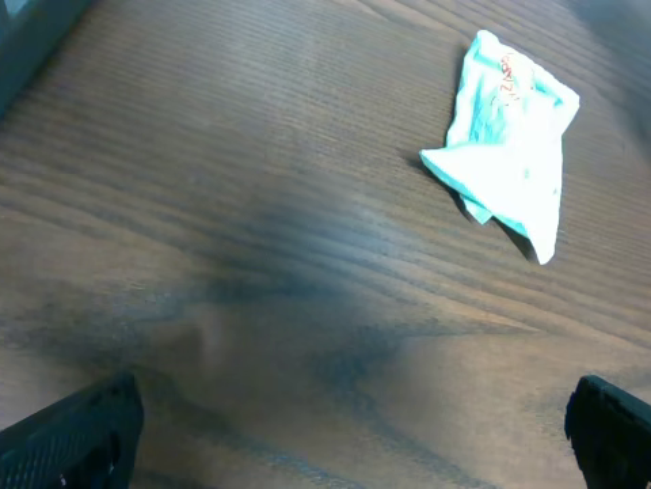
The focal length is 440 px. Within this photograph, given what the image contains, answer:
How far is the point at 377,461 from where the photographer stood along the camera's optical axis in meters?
0.173

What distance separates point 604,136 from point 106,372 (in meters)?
0.317

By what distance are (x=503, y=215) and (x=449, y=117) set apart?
0.074 meters

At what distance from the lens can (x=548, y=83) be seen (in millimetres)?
251

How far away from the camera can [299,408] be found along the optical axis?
0.173 meters

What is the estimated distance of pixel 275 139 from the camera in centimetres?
21.5

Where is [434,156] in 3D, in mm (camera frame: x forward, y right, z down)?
(207, 52, -42)

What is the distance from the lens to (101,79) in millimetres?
202

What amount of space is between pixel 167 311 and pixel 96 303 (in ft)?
0.081

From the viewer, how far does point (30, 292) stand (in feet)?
0.538

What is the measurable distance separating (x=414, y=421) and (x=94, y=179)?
16.5 cm

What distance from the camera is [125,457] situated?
0.093 m

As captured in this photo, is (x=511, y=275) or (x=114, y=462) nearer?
(x=114, y=462)

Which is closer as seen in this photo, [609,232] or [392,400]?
[392,400]

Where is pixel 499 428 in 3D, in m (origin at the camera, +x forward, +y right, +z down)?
(0.191, 0.078, 0.082)

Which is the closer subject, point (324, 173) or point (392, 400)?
point (392, 400)

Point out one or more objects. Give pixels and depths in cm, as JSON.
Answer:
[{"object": "packet", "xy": [506, 143], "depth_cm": 21.6}]

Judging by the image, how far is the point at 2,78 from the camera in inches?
6.84
